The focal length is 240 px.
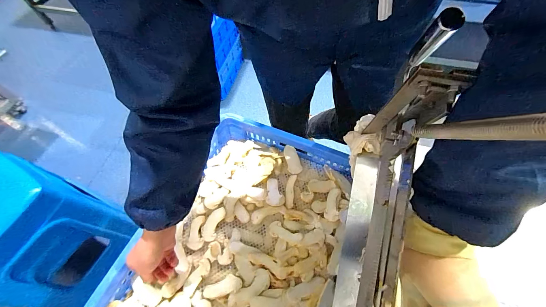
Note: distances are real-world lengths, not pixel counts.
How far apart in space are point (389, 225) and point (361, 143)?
0.637 ft

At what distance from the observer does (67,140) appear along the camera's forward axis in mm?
1418

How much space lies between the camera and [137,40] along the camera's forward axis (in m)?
0.236

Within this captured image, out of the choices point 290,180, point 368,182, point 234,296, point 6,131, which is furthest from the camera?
point 6,131

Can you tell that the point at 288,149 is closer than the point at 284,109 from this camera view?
Yes

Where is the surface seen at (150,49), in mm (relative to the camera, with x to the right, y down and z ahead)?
(-123, -105, 245)

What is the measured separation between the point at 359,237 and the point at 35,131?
1945 mm

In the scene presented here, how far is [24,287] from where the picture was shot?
0.603 m

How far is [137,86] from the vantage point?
0.275 m

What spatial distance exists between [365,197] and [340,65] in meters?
0.284

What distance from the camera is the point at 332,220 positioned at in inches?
20.19

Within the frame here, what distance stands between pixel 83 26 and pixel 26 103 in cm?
97.1

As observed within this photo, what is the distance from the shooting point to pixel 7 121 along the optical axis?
1528mm

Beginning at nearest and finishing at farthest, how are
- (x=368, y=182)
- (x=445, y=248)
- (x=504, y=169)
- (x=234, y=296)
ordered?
(x=504, y=169), (x=445, y=248), (x=368, y=182), (x=234, y=296)

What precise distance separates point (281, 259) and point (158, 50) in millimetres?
423

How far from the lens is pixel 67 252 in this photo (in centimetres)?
66.7

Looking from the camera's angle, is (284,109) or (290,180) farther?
(284,109)

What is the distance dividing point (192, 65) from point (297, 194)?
14.54 inches

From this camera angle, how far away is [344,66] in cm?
51.6

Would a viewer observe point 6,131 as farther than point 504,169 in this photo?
Yes

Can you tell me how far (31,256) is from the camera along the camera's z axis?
58.7cm

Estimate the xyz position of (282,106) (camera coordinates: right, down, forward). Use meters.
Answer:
(0.027, -0.127, 0.654)

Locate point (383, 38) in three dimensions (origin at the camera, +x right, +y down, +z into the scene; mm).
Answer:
(198, -205, 433)
